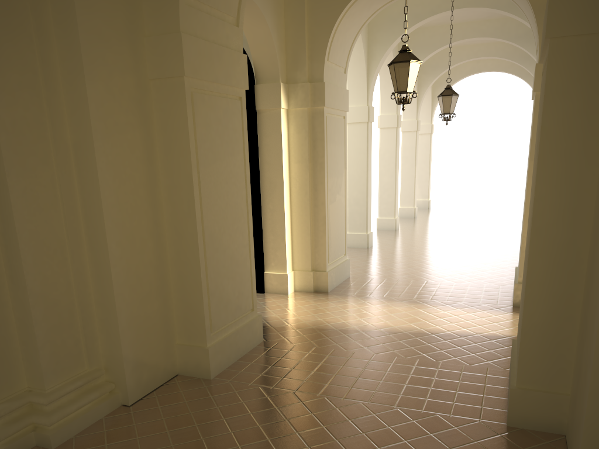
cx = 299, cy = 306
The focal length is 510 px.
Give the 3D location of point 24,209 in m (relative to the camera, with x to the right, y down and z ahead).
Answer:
(-2.57, -0.91, 4.79)

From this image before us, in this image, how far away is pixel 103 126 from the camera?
5.16 meters

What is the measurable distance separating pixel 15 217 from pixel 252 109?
590cm

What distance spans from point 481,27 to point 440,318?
12.1m

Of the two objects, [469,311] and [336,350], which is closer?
[336,350]

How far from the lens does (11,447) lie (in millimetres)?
4859

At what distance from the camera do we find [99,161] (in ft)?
16.9

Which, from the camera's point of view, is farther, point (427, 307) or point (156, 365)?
point (427, 307)

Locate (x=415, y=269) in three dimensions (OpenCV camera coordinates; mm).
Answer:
(2788, -892, 12361)

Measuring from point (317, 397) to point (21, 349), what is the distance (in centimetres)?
318

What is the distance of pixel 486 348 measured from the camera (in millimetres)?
7266

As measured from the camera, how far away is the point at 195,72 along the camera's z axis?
18.7 ft

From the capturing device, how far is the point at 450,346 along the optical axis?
7.37 metres

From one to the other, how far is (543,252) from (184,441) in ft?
12.7

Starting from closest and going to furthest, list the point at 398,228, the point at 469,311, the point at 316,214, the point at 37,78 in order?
1. the point at 37,78
2. the point at 469,311
3. the point at 316,214
4. the point at 398,228

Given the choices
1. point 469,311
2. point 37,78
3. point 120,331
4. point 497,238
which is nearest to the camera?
point 37,78

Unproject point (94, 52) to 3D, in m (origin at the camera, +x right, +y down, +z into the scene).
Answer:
(-1.99, -2.46, 4.98)

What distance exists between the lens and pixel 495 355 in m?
7.03

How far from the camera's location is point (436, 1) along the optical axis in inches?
510

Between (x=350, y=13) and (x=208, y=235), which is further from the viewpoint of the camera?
(x=350, y=13)

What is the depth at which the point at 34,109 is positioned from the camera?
481 centimetres

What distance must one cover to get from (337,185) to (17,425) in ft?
24.9

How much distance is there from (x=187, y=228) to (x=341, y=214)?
5.56 m
